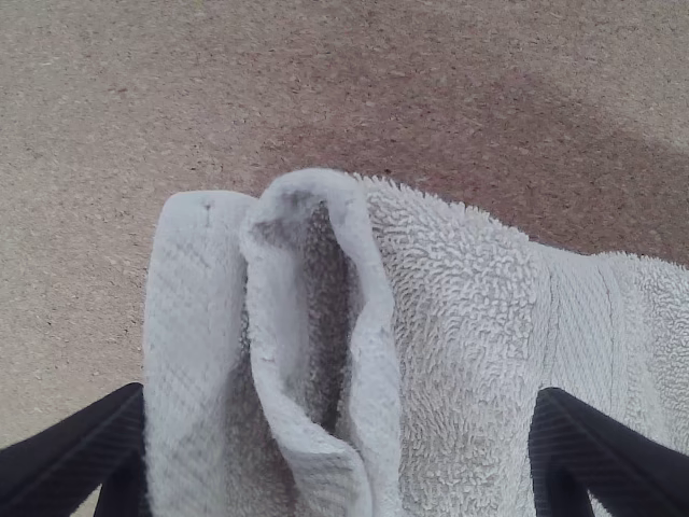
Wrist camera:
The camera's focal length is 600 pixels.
I'm wondering how far the towel @ (463, 323) is from the surface at (167, 130).
96 millimeters.

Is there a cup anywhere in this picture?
No, there is no cup in view.

Tell me if the towel @ (463, 323) is nearer to the camera than 100 millimeters.
No.

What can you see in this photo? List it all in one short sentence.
I can see a pale grey towel, a speckled brown surface and two dark gripper fingers.

Estimate, in the real 3D scene, the distance from the surface at (575, 318) to the surface at (601, 331).
10 millimeters.

the depth at the surface at (167, 130)?
156 millimeters.

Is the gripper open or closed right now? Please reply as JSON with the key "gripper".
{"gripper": "open"}

